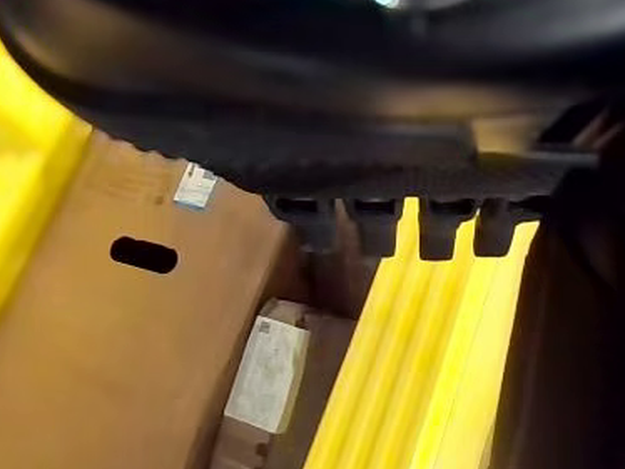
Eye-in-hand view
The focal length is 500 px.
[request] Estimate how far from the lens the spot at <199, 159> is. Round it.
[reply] 7 cm.
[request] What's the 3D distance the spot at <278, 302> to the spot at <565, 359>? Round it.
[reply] 44 cm.
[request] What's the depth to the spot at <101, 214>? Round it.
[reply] 57 cm.
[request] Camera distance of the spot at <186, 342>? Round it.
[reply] 47 cm.
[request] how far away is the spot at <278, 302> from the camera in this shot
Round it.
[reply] 48 cm.
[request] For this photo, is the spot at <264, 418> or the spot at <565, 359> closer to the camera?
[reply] The spot at <565, 359>.
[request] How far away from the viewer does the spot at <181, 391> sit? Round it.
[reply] 46 cm.
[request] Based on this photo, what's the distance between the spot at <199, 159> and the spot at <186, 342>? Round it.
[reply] 43 cm.
